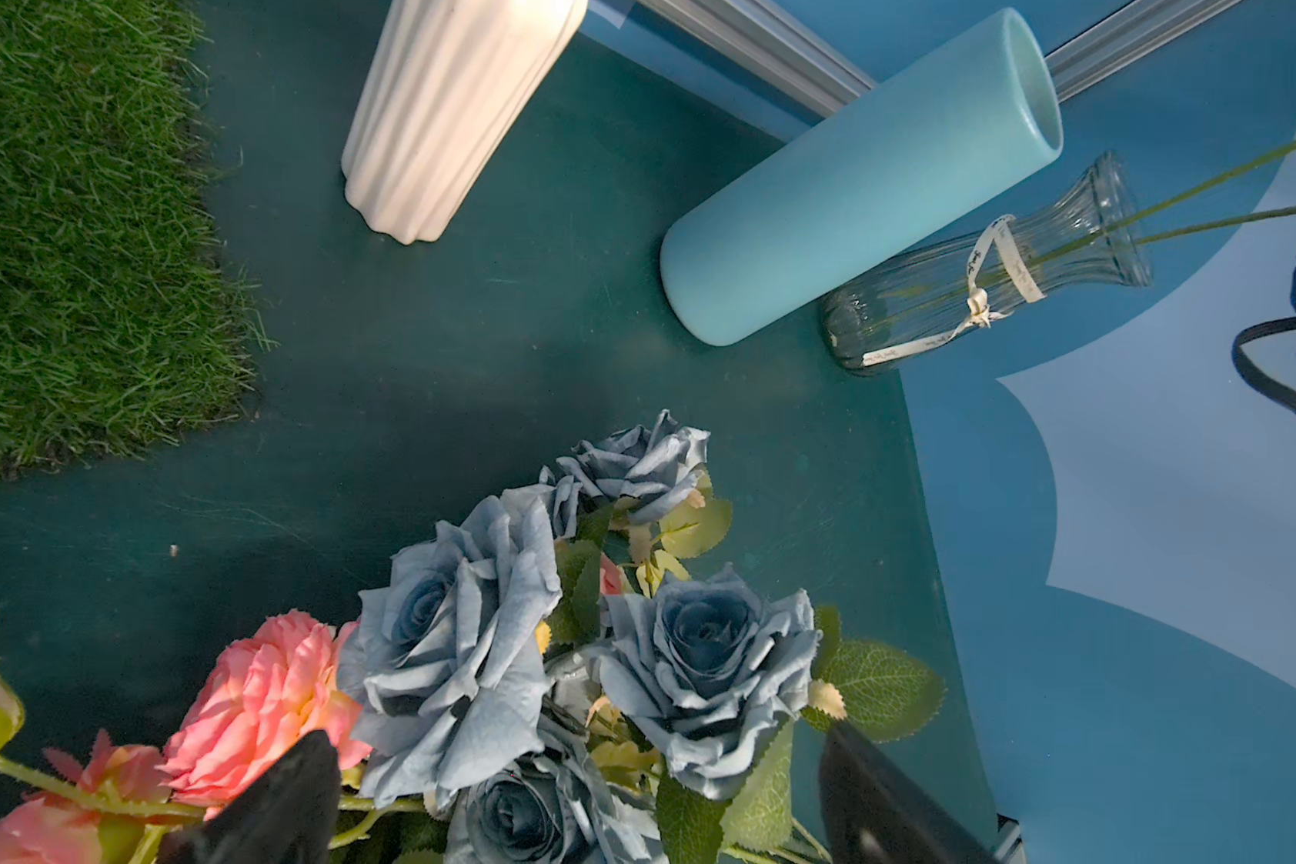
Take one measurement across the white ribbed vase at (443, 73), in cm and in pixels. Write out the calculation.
True size: about 5.7 cm
Edge pixels: (375, 52), (526, 100)
Size in pixels = sqrt((526 - 375)^2 + (100 - 52)^2) = 158 px
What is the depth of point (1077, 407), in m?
0.508
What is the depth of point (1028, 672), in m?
0.534
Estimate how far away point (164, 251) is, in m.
0.202
